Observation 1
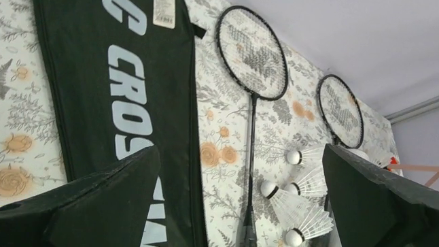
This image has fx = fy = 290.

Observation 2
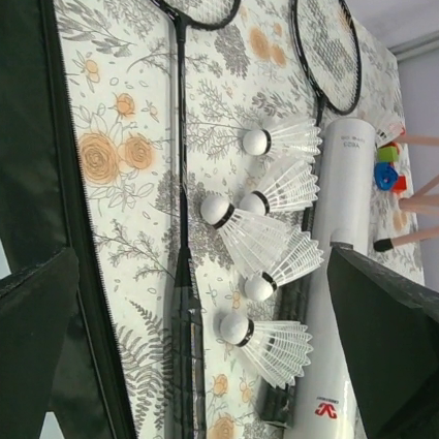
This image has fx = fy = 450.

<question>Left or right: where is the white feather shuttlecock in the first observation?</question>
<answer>right</answer>
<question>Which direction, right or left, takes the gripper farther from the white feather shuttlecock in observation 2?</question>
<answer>left</answer>
